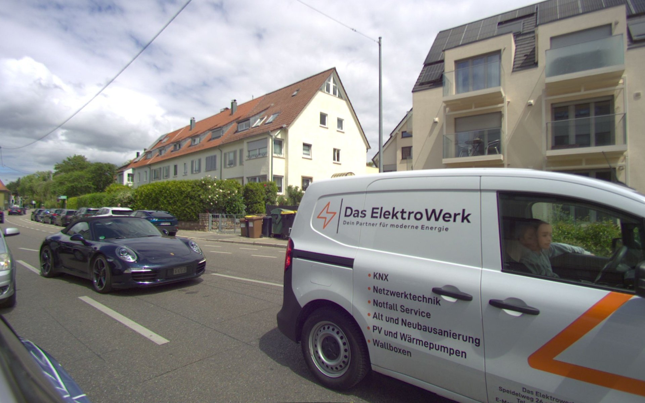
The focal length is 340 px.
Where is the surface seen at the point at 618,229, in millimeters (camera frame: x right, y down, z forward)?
(1540, 146, 1713)

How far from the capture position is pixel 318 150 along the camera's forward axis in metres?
29.4

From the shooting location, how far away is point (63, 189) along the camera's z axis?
152ft

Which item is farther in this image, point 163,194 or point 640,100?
point 163,194

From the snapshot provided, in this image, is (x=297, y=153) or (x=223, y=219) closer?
(x=223, y=219)

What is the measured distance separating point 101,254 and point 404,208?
589cm

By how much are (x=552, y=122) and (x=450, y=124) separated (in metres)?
4.06

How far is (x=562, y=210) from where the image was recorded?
176 centimetres

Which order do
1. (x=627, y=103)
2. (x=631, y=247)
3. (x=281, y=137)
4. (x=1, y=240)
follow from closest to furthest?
(x=631, y=247) → (x=1, y=240) → (x=627, y=103) → (x=281, y=137)

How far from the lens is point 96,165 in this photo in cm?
4858

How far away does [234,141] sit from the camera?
31.4m

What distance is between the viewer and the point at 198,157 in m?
37.6

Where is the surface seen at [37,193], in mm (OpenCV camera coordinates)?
(-45377, -1089, 54253)

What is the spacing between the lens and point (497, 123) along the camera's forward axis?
15166mm

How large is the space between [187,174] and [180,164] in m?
2.35

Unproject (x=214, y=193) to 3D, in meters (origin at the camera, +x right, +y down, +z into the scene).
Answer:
(-6.59, -0.42, 21.36)

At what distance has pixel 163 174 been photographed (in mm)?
44254

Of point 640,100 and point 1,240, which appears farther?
point 640,100

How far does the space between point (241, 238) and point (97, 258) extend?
11.3m

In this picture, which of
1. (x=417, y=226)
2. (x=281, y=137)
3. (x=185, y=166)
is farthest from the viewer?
(x=185, y=166)

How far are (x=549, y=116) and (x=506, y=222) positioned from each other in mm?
14789

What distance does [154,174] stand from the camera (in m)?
47.2

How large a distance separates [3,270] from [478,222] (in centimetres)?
594
